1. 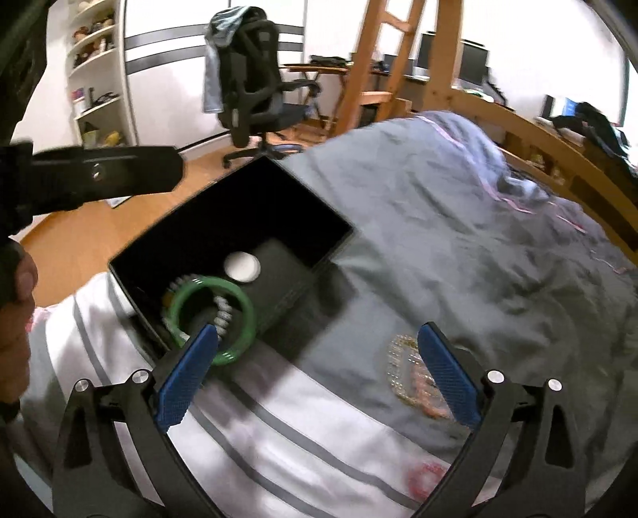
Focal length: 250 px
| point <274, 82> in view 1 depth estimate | 1.029 metres |
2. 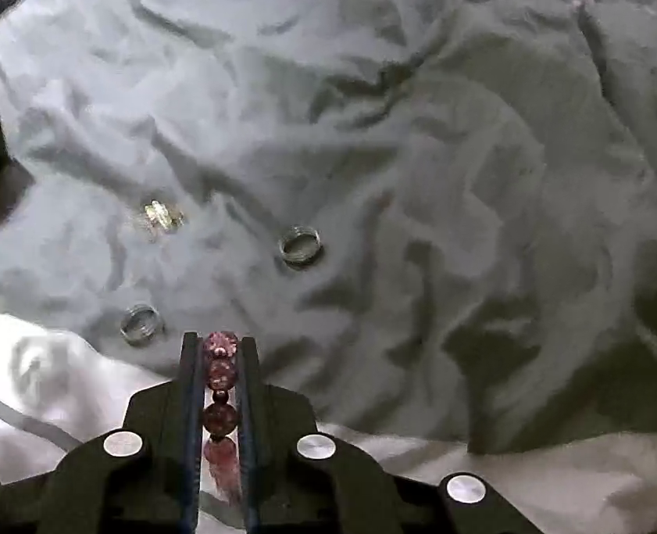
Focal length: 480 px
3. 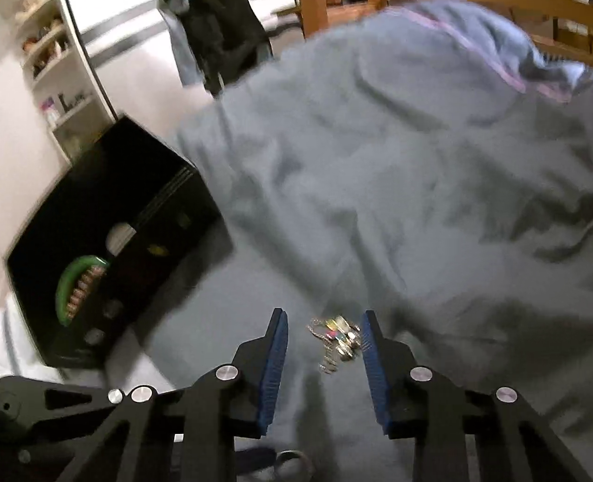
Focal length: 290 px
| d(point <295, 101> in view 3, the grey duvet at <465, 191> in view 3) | 0.182 metres |
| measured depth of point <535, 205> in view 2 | 0.224 metres |
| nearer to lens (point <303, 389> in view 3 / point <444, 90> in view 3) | point <303, 389> in view 3 |
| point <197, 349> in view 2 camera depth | 0.111 metres |
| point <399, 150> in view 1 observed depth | 0.360 metres |
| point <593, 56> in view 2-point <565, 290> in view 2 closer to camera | point <565, 290> in view 2 |
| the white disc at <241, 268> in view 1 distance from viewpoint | 0.227 metres |
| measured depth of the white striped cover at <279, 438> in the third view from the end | 0.145 metres |
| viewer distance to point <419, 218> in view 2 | 0.230 metres |
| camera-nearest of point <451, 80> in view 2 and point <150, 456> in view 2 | point <150, 456> in view 2 |
